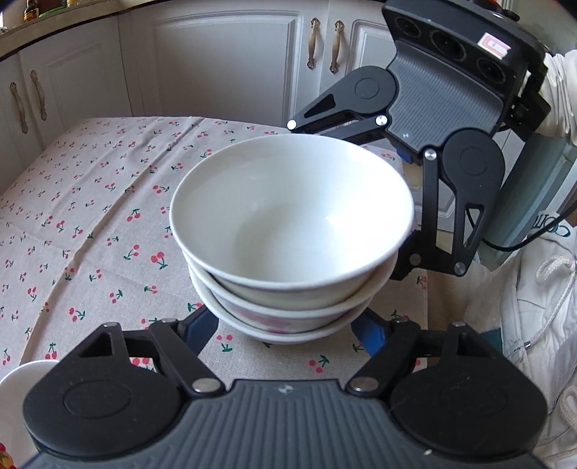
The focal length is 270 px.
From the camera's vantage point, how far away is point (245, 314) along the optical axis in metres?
0.098

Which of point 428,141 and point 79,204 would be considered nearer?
point 428,141

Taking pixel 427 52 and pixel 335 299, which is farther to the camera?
pixel 427 52

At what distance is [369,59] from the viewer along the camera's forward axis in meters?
0.512

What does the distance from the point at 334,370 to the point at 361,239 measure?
0.270 feet

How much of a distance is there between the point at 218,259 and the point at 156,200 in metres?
0.155

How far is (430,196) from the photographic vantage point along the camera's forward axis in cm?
13.6

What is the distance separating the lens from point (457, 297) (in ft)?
1.039

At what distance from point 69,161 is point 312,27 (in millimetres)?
579

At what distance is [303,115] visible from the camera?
178 millimetres

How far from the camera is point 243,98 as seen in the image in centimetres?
67.5

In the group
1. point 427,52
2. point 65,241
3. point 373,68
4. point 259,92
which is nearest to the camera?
point 427,52

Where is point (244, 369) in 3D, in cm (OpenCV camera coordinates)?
(-2.6, 7.7, 15.0)

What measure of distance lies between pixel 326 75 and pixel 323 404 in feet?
2.302

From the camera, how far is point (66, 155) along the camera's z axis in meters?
0.299

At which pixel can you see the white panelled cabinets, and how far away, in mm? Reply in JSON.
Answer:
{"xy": [223, 69], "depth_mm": 612}

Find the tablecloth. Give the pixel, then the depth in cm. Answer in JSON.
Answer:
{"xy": [90, 202], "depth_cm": 23.6}

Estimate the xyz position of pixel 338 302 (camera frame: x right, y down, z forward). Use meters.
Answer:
(0.019, 0.022, 0.097)

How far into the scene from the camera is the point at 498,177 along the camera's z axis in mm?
113
